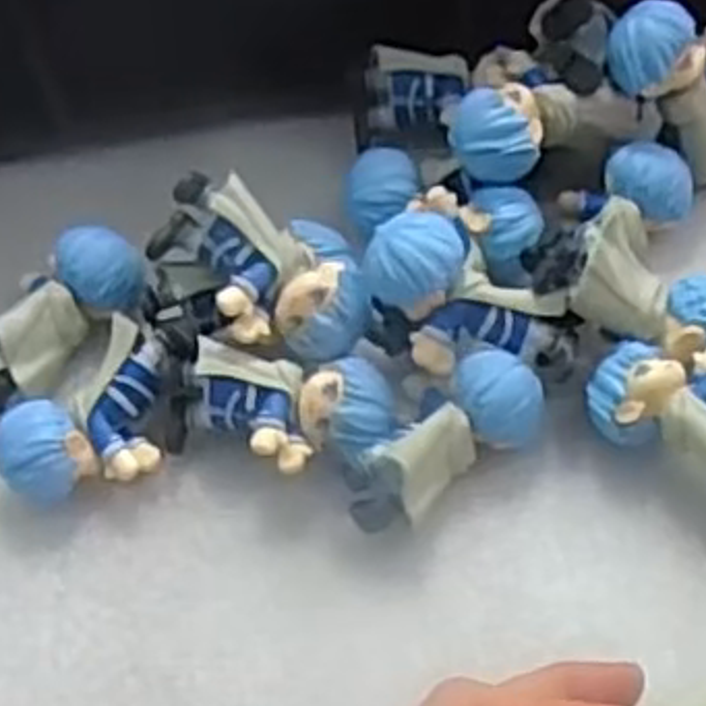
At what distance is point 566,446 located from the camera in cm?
36.7

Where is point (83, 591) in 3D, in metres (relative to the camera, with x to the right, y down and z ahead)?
(-0.073, 0.065, 0.357)

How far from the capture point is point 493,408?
1.150 feet

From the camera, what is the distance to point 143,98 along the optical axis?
448 millimetres

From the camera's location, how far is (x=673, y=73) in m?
0.382

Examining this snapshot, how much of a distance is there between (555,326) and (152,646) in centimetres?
13.9

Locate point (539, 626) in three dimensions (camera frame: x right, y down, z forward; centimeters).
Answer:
(4.9, 7.2, 33.6)

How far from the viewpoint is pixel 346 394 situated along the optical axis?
356 millimetres

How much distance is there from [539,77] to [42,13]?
0.505 feet

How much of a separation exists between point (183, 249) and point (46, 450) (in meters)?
0.068

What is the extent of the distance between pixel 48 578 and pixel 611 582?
0.153m

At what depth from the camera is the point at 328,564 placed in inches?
13.98

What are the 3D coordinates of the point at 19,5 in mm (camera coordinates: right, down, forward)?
(-101, -105, 415)

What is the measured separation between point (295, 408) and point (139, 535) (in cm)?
5.7

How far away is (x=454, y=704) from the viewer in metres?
0.262

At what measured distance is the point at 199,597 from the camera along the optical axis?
0.355 meters

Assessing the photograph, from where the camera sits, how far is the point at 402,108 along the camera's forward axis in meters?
0.428

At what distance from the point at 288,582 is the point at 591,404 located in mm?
96
